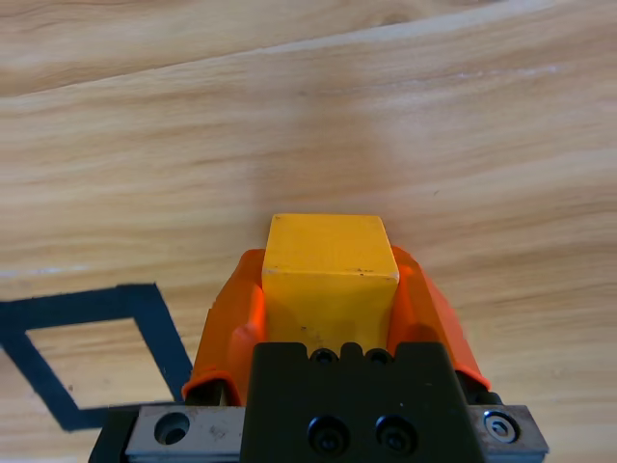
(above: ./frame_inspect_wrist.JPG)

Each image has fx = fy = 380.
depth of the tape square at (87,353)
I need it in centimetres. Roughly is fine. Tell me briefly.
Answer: 20cm.
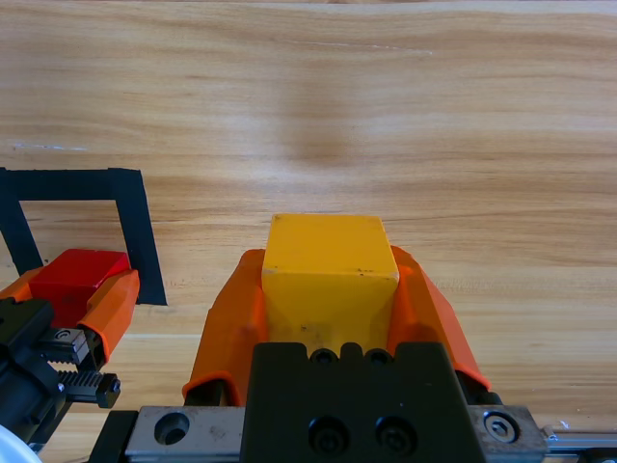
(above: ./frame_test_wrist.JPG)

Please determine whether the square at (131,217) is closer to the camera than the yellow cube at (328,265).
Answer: no
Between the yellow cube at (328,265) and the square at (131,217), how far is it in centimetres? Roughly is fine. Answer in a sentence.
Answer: It comes to 18cm.
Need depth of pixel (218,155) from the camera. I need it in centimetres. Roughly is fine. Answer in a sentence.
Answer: I'd estimate 22cm.
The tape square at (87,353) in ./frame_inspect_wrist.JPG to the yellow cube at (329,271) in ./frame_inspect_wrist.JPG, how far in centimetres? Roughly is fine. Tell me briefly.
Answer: Estimated: 16cm.
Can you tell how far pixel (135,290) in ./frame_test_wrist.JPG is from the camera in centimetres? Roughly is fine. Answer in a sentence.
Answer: I'd estimate 25cm.
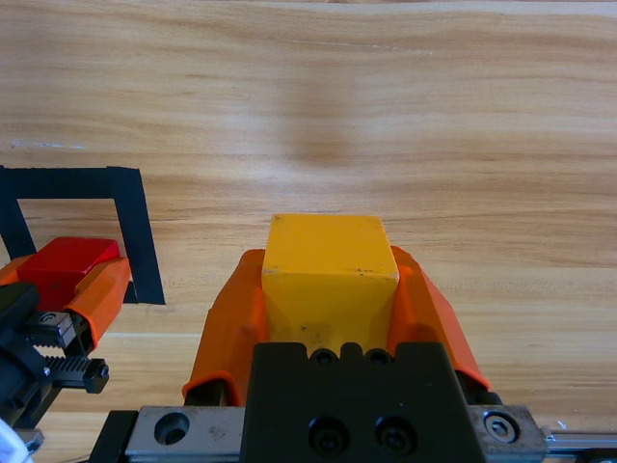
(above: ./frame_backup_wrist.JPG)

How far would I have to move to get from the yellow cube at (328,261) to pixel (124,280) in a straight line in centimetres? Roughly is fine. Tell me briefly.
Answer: Close to 17cm.
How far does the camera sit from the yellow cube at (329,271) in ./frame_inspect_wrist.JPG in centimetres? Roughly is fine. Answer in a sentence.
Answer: That's 11cm.
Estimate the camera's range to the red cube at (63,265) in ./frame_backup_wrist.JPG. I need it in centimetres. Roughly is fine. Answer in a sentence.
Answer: The depth is 22cm.
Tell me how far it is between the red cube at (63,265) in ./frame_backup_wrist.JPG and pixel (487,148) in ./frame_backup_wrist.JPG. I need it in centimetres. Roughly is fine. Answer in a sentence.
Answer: I get 26cm.
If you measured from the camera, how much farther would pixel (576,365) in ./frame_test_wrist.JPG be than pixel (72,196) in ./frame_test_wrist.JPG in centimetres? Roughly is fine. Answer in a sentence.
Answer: That's about 7cm.
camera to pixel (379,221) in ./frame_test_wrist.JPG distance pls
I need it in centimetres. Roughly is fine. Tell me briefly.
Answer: Roughly 14cm.
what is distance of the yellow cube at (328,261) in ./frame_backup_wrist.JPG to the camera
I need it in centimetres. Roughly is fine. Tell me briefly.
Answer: Depth: 12cm.
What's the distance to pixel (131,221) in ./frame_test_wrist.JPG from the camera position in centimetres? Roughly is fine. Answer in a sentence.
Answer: I'd estimate 24cm.
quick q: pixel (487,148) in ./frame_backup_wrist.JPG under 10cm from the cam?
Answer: no
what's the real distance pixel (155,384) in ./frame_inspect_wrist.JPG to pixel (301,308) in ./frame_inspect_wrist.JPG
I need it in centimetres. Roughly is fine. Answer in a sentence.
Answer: My estimate is 14cm.
